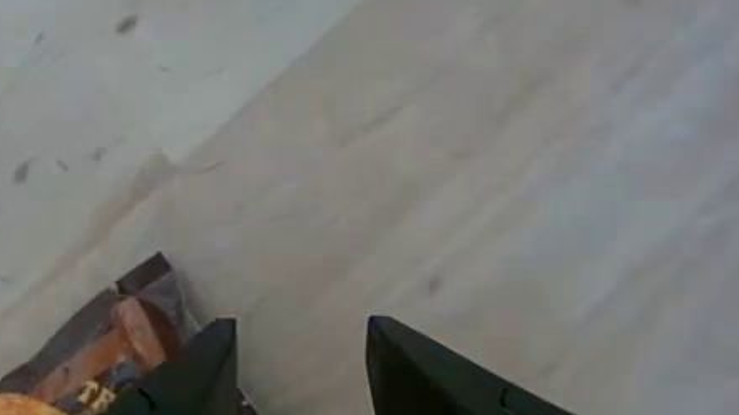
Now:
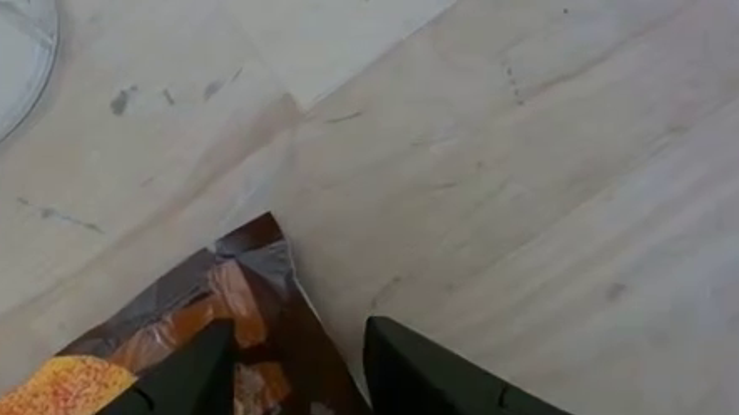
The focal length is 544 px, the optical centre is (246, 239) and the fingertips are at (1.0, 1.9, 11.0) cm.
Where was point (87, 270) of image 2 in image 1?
[3, 318]
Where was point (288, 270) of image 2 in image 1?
[178, 301]
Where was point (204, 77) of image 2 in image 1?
[91, 145]
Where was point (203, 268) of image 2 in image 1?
[107, 306]
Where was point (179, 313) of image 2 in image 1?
[91, 348]
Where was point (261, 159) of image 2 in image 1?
[144, 209]
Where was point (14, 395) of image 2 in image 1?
out of view
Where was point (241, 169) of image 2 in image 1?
[128, 219]
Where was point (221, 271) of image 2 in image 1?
[123, 307]
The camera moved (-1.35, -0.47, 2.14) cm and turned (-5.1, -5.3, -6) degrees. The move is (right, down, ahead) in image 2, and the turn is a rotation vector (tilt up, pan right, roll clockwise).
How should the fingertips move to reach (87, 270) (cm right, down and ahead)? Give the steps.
In image 1: (3, 318)
Lens distortion: small
Corrected for the turn = (3, 318) rotated by (5.1, 5.3, 6) degrees = (58, 245)
Parallax in x = 58 - 87 = -29 px
Pixels from centre = 58 - 246 = -188 px
Depth = (focal length · move right - pixels from centre · move ahead) / parallax = (544 · (-1.35) - (-188) · 2.14) / (-29) = (-734.4 - (-402.32)) / (-29) = -332.08 / (-29) = 11.5 cm
Right of the camera = (x - centre x) · depth / focal length = (87 - 246) · 11.5 / 544 = -3.4 cm
Down from the camera = (y - centre y) · depth / focal length = (270 - 239) · 11.5 / 544 = 0.7 cm
Offset = (right, down, depth) - fingertips = (-3.4, 0.7, 11.5) - (1.0, 1.9, 11.0) = (-4.4, -1.2, 0.5) cm
Between the fingers? maybe
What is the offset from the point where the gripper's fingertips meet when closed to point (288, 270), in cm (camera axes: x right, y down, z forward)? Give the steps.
In image 1: (178, 301)
Lens distortion: small
Corrected for the turn = (178, 301) rotated by (5.1, 5.3, 6) degrees = (225, 247)
Parallax in x = 225 - 288 = -63 px
Pixels from centre = 225 - 246 = -21 px
Depth = (focal length · move right - pixels from centre · move ahead) / parallax = (544 · (-1.35) - (-21) · 2.14) / (-63) = (-734.4 - (-44.94)) / (-63) = -689.46 / (-63) = 10.9 cm
Right of the camera = (x - centre x) · depth / focal length = (288 - 246) · 10.9 / 544 = 0.8 cm
Down from the camera = (y - centre y) · depth / focal length = (270 - 239) · 10.9 / 544 = 0.6 cm
Offset = (right, down, depth) - fingertips = (0.8, 0.6, 10.9) - (1.0, 1.9, 11.0) = (-0.2, -1.3, -0.1) cm
Between the fingers? maybe
